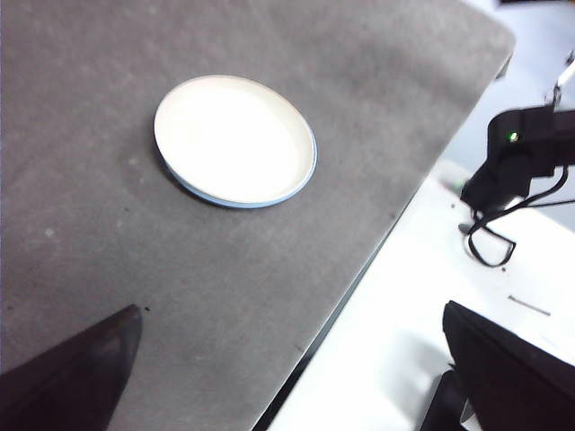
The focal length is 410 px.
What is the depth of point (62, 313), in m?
0.393
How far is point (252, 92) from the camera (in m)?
0.579
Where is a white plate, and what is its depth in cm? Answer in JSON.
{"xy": [236, 144], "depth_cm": 54.2}
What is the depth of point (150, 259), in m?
0.439
